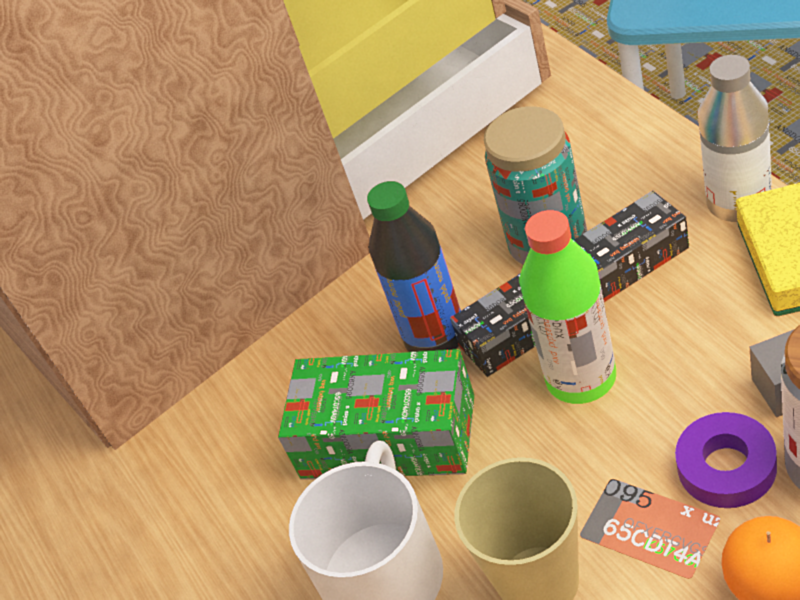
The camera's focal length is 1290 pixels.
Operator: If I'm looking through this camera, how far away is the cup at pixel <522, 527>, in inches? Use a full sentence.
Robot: Measured from the camera, the cup at pixel <522, 527> is 36 in away.
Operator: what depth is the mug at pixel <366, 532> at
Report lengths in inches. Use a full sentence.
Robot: Seen from the camera, the mug at pixel <366, 532> lies at a depth of 38 in.
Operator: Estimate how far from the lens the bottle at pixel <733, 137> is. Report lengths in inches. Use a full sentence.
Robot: The estimated depth of the bottle at pixel <733, 137> from the camera is 40 in.
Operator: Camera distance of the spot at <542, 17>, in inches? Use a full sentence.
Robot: The spot at <542, 17> has a depth from the camera of 106 in.
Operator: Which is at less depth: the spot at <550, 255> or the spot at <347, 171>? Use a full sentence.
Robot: Of the spot at <550, 255> and the spot at <347, 171>, the camera is closer to the spot at <550, 255>.
